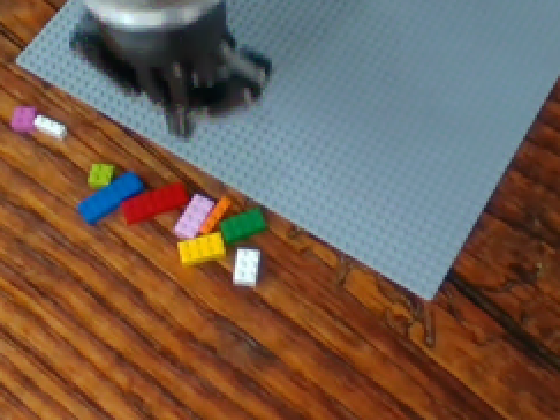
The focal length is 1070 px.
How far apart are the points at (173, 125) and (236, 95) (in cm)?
8.3
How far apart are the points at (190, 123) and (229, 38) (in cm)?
10.1
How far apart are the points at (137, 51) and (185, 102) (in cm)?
9.1
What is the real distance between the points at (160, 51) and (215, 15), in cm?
3.6
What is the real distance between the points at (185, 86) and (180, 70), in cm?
2.2
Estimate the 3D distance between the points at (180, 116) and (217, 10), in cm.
12.2
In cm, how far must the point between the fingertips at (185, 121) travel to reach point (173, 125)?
1.5
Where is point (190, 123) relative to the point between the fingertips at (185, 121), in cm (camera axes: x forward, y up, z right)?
-1.4, -0.1, 0.5
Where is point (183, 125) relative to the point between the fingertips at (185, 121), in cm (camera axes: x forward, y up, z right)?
-1.8, -0.2, 0.1
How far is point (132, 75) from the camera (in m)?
0.67
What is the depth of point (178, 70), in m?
0.62
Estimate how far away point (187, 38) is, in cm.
57.8
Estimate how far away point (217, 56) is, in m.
0.61
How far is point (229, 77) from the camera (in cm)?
63.0
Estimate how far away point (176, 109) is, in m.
0.68
